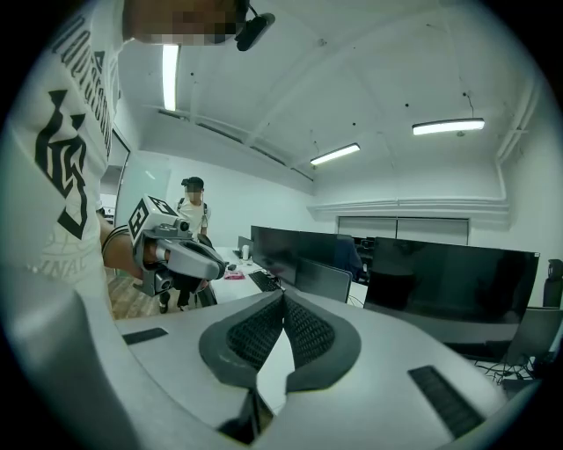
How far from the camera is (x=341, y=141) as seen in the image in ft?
8.931

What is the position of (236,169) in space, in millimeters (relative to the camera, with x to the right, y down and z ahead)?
(-1173, -1377, 3031)

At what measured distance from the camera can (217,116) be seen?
7.879 ft

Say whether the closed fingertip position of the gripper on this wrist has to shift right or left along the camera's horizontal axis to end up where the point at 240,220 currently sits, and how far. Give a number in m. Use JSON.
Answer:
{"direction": "left", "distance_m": 0.990}

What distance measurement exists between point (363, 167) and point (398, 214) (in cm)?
158.1

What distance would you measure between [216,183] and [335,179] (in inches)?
134.14

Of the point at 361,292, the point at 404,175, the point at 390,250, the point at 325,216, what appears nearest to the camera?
the point at 390,250

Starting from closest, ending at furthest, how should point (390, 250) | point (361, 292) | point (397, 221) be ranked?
1. point (390, 250)
2. point (361, 292)
3. point (397, 221)

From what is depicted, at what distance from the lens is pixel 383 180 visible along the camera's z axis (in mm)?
2806

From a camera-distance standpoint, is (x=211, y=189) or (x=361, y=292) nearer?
(x=361, y=292)

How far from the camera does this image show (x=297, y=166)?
4.196 meters

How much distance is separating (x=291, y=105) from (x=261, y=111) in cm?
65.3

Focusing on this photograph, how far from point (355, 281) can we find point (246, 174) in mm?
3189

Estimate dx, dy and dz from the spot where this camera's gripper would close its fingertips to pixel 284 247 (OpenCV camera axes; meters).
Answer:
(0.012, 0.104, 0.814)

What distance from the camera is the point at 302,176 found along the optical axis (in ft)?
14.402

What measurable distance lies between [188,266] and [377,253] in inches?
20.56

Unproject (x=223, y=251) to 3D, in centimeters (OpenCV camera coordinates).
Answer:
(-96.2, 43.0, 200.8)

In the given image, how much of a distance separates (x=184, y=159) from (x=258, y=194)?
1.918 metres

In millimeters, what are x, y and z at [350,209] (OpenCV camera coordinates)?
(1796, -418, 3360)

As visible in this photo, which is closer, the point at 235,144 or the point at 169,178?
the point at 169,178

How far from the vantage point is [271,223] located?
3465 millimetres

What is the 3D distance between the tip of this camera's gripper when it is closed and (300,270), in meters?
0.916

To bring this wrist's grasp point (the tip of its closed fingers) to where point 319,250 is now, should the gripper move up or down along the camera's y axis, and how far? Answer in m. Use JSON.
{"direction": "down", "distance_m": 0.148}

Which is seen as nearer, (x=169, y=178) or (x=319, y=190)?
(x=169, y=178)

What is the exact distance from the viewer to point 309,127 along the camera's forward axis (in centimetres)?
254.8

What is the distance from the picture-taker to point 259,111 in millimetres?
2263

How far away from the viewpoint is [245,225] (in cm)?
304.3
